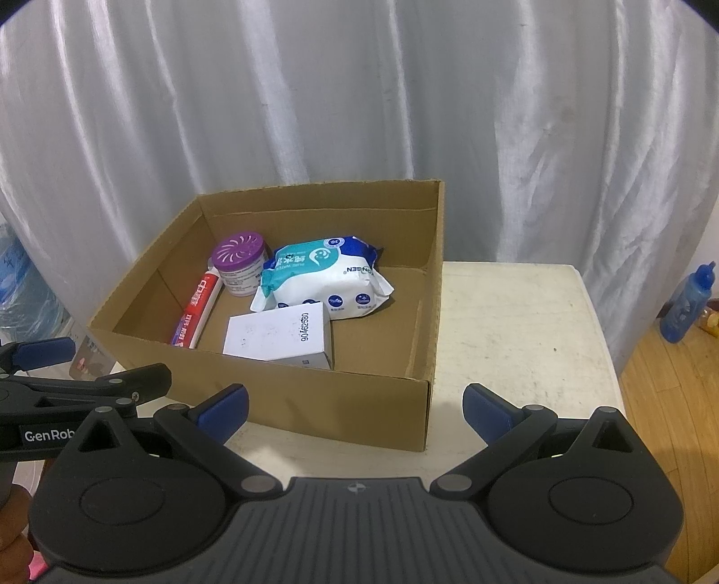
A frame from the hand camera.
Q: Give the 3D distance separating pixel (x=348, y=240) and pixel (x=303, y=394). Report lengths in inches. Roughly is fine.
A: Approximately 7 inches.
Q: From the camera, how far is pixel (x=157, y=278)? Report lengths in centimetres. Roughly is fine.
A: Estimated at 32 centimetres.
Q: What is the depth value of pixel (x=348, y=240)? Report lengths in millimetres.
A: The depth is 334 millimetres.
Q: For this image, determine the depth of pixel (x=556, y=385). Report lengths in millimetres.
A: The depth is 256 millimetres.
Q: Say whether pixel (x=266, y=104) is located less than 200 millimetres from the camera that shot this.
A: no
